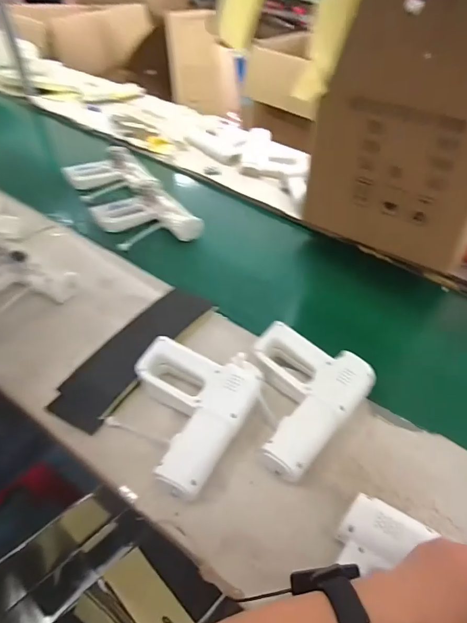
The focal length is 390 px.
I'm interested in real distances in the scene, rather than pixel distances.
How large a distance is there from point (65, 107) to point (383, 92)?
118.4 centimetres

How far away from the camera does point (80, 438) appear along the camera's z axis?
1.830 feet

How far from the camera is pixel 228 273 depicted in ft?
2.871

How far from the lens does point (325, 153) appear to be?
0.833m

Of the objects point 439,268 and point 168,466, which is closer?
point 168,466

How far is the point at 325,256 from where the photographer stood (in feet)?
3.017

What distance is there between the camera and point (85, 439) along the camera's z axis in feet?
1.827

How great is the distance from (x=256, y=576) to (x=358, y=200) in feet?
2.336

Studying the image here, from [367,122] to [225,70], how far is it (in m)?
1.497

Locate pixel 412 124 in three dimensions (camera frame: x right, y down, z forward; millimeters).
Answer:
(324, -319, 719)

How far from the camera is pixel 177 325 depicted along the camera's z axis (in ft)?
2.277

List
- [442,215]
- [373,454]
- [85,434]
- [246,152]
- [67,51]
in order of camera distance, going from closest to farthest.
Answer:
[373,454]
[85,434]
[442,215]
[246,152]
[67,51]

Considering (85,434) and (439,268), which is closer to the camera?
(85,434)

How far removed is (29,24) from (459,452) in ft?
7.267

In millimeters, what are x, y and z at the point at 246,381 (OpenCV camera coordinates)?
(22, 108, 553)

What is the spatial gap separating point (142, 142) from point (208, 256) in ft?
2.005

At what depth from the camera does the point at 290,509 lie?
458 millimetres

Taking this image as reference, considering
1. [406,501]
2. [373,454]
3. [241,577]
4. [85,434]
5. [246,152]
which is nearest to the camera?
[241,577]

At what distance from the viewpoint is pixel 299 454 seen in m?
0.478

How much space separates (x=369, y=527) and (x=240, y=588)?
6.53 inches

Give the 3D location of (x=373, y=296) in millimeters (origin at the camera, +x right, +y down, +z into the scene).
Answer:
(325, -24, 869)

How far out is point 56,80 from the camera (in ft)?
5.498

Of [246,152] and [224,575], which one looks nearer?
[224,575]
